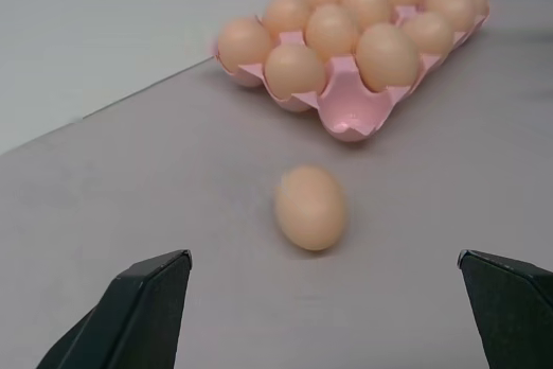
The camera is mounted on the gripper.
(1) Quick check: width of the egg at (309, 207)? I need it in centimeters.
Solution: 3.8
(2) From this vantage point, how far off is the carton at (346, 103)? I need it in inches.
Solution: 11.3
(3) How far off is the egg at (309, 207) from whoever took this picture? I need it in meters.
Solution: 0.210
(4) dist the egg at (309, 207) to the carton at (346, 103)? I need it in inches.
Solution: 4.5
